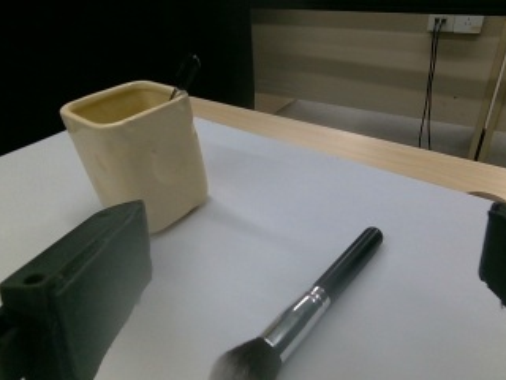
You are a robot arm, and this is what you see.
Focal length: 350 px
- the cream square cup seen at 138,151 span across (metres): 0.095
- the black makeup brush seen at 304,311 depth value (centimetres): 21.0
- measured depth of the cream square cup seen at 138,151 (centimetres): 25.4
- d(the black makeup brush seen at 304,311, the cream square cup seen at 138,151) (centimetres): 16.4
